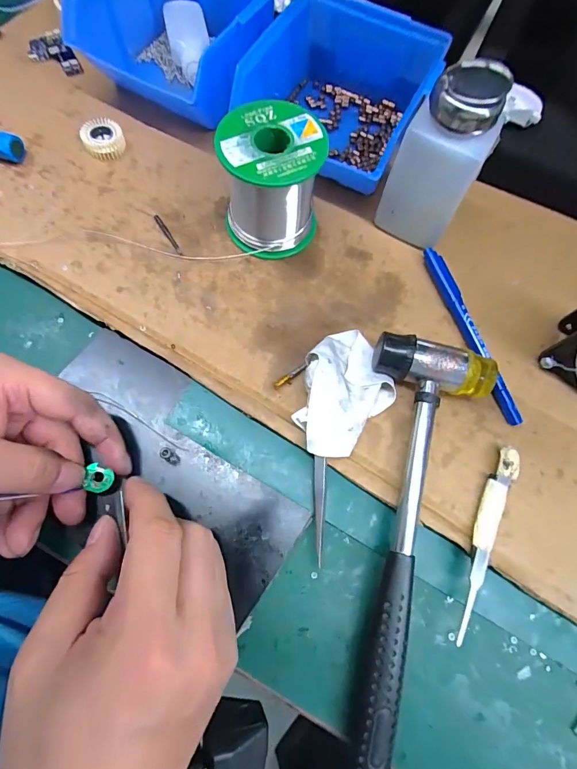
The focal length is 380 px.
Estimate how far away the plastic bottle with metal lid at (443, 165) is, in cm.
25.3
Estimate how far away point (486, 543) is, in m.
0.224
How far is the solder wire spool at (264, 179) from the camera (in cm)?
26.2
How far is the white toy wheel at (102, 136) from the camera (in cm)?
30.4
